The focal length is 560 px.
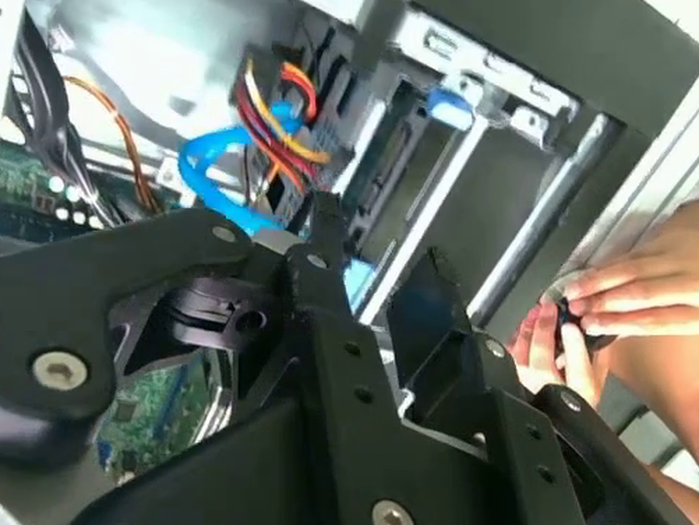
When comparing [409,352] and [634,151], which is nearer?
[409,352]

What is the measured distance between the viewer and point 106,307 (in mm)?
77

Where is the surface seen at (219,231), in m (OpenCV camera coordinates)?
(-0.026, -0.006, 0.110)

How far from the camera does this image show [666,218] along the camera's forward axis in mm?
515

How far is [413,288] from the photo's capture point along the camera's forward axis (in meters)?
0.153

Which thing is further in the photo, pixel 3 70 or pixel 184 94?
pixel 184 94

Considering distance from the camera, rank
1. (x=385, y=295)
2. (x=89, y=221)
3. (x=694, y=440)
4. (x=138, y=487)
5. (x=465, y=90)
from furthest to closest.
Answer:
(x=694, y=440) → (x=89, y=221) → (x=385, y=295) → (x=465, y=90) → (x=138, y=487)

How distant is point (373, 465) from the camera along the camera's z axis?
6.9cm

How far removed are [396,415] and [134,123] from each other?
0.983ft

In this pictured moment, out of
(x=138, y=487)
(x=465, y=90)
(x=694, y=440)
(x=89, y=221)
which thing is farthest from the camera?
(x=694, y=440)

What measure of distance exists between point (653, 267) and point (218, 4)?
0.387 metres

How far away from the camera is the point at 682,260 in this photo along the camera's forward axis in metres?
0.462

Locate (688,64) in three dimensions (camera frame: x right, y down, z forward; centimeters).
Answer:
(12.5, -7.3, 20.8)

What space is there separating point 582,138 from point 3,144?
290 millimetres

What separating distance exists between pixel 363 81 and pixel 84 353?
18.6cm

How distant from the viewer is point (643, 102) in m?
0.211

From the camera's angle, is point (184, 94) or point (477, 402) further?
point (184, 94)

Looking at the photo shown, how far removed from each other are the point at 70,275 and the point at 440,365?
3.24 inches

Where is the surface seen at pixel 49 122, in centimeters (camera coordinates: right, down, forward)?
(-11.1, -5.2, 20.2)

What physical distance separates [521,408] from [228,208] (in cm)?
12.8

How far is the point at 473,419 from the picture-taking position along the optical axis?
10.4 cm

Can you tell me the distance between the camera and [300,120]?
25.8cm

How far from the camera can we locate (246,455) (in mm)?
70
